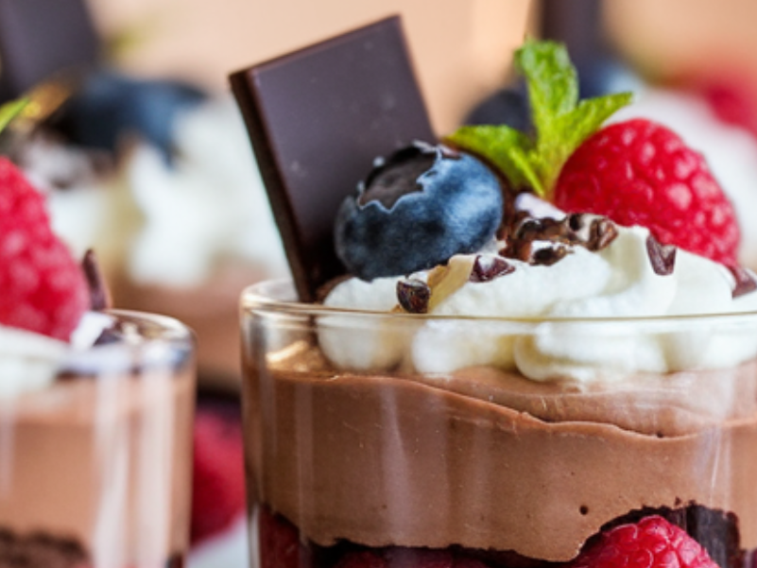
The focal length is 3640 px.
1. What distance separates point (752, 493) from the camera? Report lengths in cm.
~43.1 centimeters
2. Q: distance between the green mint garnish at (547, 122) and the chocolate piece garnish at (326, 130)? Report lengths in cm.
~2.8 centimeters
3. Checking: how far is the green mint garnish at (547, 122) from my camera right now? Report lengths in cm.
~45.9 centimeters
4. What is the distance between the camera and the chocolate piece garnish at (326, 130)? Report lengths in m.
~0.455 meters
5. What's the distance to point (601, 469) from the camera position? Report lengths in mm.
~419 millimeters
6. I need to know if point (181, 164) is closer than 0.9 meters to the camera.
yes
